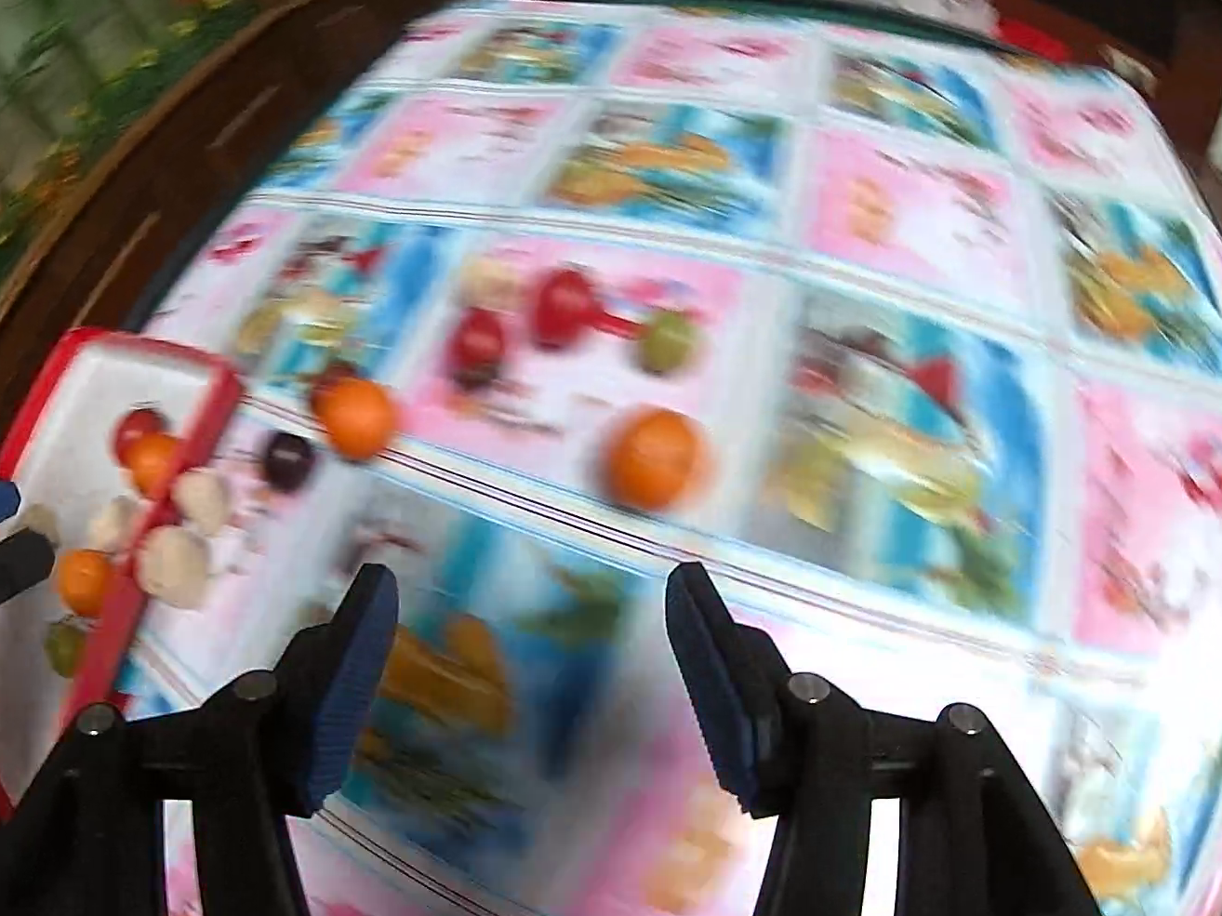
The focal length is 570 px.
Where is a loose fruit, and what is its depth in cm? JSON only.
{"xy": [652, 458], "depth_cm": 17.4}
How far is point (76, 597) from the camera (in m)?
0.203
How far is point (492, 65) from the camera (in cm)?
38.6
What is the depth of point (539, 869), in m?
0.143
